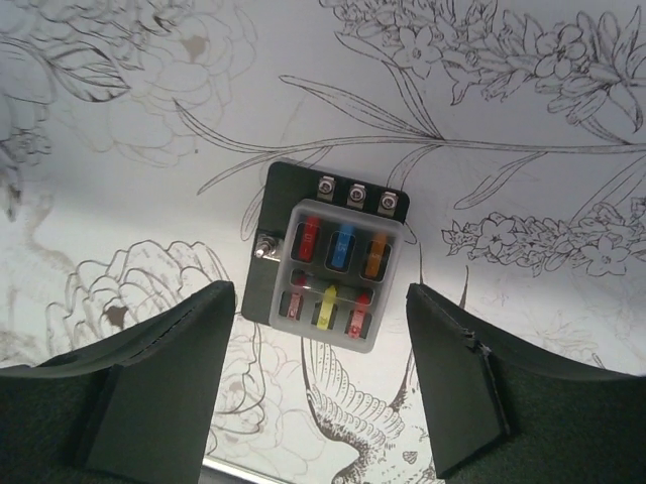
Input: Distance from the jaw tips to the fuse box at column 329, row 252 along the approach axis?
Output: 0.029 meters
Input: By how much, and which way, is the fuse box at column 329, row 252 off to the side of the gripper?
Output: right: 0.007 meters
